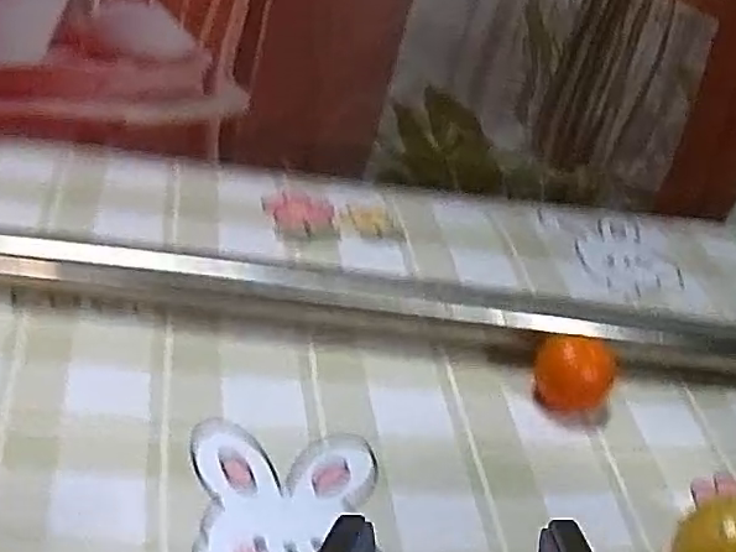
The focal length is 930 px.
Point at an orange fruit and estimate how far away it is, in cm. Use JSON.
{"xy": [575, 373], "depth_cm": 39.4}
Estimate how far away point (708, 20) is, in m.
0.73
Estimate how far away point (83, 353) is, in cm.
35.0
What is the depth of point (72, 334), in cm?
35.6
